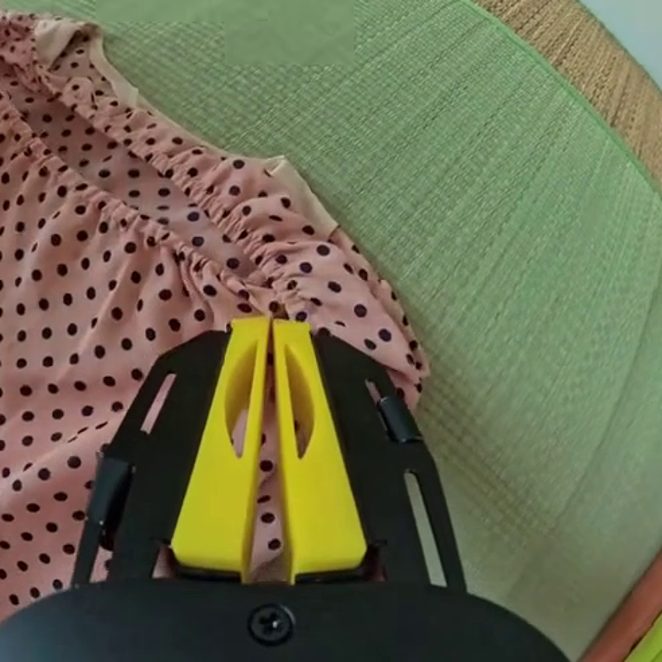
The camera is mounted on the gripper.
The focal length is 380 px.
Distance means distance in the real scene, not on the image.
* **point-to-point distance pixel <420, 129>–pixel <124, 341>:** 27.7 cm
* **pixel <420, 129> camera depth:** 28.7 cm
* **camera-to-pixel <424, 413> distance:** 24.8 cm
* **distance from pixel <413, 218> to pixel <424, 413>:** 13.9 cm
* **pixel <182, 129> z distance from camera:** 23.5 cm
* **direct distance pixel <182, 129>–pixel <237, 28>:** 13.1 cm
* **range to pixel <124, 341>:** 19.8 cm
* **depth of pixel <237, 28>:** 26.6 cm
